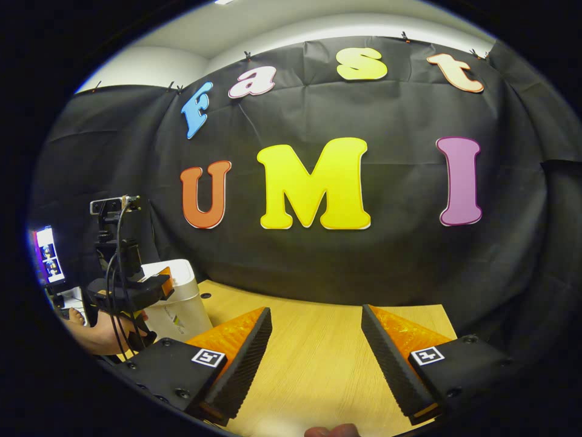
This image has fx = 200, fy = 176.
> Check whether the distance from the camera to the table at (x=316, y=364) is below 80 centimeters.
Yep.
